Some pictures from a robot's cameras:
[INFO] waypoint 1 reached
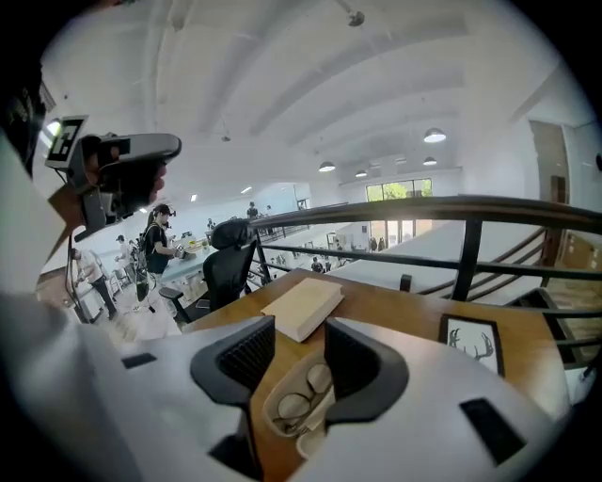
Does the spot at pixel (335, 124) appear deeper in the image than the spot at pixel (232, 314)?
Yes.

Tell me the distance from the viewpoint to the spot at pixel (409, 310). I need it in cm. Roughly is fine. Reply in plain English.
The camera is 31 cm from the spot at pixel (409, 310).

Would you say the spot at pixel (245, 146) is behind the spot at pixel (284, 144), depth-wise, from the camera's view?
No.

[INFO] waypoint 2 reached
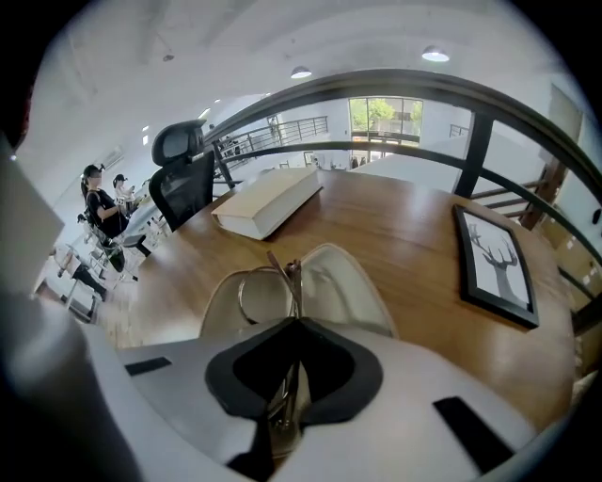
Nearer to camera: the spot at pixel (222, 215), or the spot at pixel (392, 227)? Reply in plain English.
The spot at pixel (392, 227) sits closer.

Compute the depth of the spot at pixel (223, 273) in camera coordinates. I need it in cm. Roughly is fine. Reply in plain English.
About 20 cm from the camera.

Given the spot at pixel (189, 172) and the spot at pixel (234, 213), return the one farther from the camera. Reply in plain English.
Farther: the spot at pixel (189, 172)

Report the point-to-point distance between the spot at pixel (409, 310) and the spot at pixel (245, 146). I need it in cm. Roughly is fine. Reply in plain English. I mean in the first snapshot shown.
500 cm or so.

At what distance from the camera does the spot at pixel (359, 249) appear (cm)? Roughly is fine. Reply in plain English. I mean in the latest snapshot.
That's 18 cm.

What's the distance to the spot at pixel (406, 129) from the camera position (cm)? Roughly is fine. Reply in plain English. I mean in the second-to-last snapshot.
About 316 cm from the camera.

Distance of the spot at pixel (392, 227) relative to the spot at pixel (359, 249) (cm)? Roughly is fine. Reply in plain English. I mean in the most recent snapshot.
About 7 cm.

